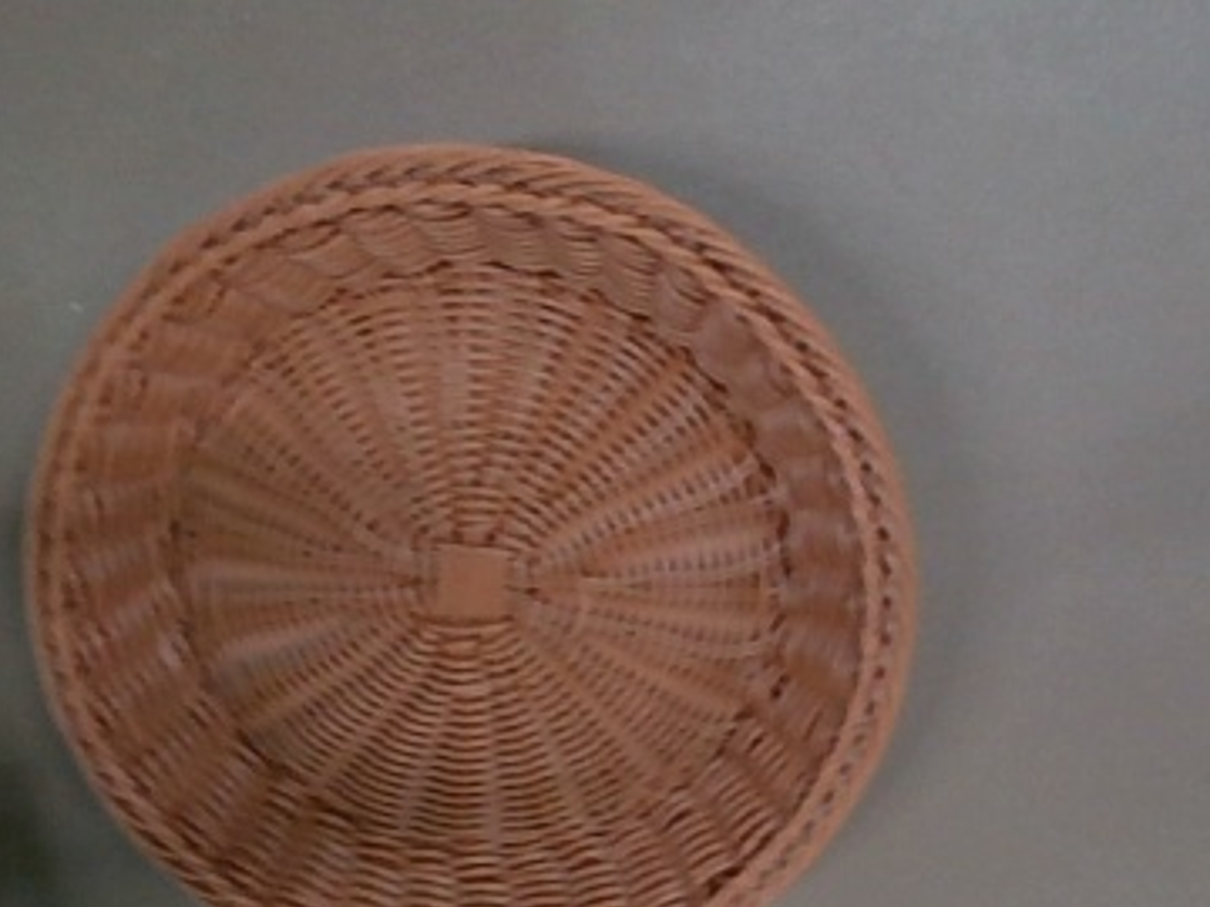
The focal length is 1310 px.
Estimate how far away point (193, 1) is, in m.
0.428
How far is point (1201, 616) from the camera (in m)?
0.474
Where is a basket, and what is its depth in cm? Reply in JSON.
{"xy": [472, 562], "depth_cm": 46.7}
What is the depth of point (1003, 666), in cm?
48.2
